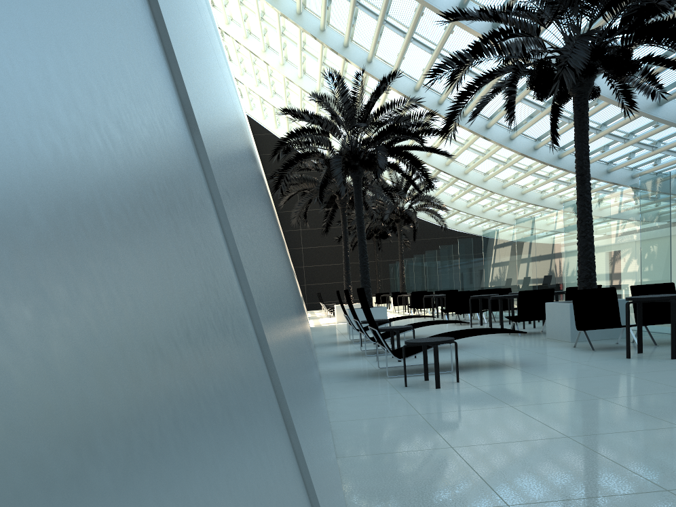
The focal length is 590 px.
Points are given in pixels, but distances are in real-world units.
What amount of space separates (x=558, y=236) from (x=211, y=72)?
12402mm

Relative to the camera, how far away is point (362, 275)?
15.8 meters

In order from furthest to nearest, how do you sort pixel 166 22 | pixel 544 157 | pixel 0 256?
pixel 544 157 > pixel 166 22 > pixel 0 256

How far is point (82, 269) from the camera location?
401mm

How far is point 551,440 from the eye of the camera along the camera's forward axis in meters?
3.89

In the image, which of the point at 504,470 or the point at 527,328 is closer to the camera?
the point at 504,470

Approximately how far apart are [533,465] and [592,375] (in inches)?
134

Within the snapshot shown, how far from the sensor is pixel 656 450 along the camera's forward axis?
3.51m

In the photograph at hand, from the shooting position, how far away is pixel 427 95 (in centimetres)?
2234

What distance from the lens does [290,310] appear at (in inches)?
158

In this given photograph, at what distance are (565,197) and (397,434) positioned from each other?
2675cm

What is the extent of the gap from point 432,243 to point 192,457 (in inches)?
1617

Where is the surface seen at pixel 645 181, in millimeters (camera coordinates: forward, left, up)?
(9946, -4978, 1133)

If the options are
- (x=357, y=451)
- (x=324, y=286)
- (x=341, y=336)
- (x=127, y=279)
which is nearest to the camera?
(x=127, y=279)

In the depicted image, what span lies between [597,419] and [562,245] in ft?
33.4

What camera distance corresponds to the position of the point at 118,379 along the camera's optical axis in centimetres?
39

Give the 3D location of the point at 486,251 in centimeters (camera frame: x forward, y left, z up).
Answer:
(1840, -453, 4)

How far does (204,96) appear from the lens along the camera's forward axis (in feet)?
6.64

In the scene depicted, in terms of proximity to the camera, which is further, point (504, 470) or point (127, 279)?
point (504, 470)

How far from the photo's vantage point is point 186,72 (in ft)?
5.29

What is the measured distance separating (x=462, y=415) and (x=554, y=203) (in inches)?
1011

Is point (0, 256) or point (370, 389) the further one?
point (370, 389)

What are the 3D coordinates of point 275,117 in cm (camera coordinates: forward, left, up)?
(3813, 382, 807)
